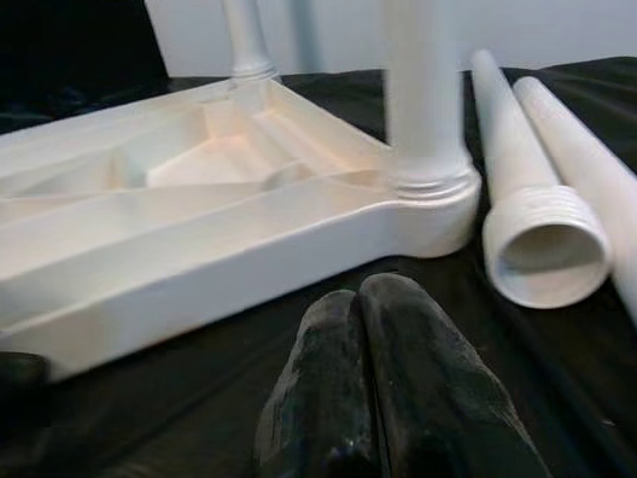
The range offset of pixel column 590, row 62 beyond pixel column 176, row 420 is 32.3 cm.
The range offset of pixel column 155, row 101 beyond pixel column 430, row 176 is 24.9 cm.
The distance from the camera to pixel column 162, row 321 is 21.5 cm.
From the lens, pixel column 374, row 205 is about 23.8 cm away.
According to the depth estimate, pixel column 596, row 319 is 20.0 cm from the camera.
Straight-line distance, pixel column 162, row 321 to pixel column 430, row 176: 14.1 cm.
